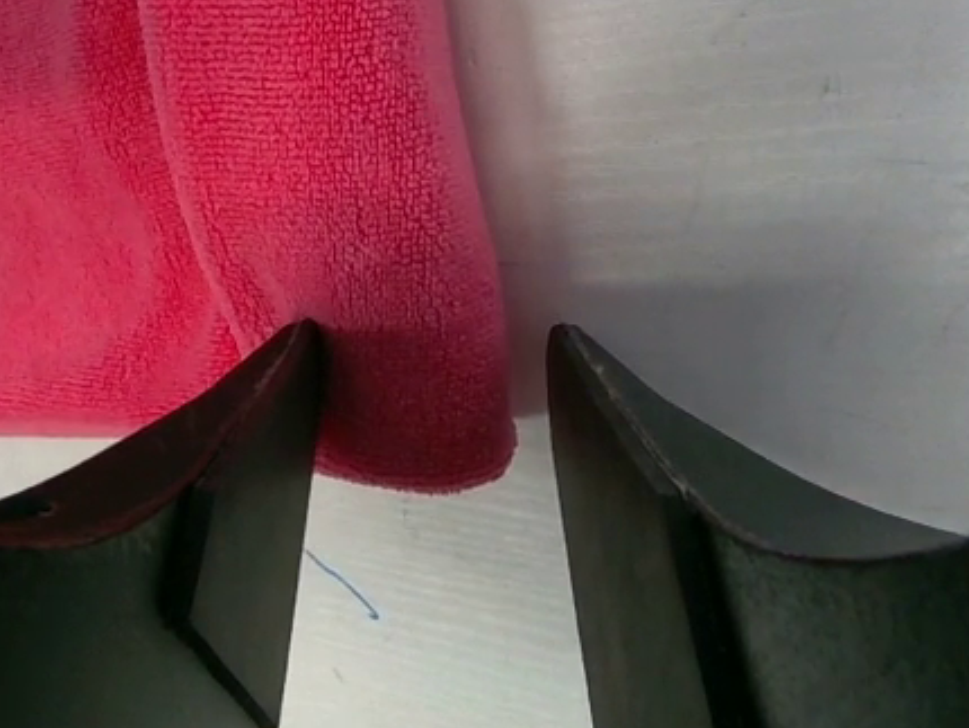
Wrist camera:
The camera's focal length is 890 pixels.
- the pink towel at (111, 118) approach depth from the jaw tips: 2 in.
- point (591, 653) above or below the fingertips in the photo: Below.
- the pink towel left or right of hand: Left.
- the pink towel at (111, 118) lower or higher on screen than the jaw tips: Higher.
